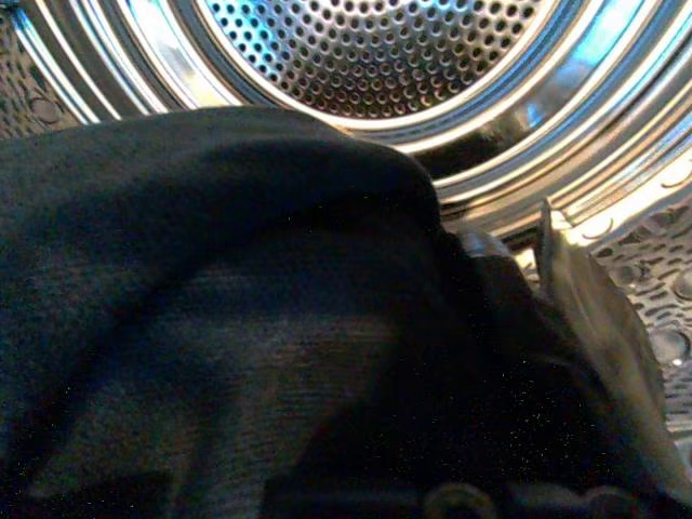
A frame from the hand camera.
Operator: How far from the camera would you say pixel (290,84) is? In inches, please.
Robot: 16.9 inches
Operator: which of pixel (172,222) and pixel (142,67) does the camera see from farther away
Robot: Pixel (142,67)
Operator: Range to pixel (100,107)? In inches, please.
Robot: 15.9 inches
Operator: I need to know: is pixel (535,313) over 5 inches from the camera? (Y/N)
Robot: N
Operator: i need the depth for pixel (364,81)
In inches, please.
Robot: 16.2 inches
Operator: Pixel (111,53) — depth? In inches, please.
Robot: 15.7 inches
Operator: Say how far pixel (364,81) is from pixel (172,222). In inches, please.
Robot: 15.3 inches
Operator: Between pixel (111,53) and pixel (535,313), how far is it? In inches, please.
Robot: 17.7 inches
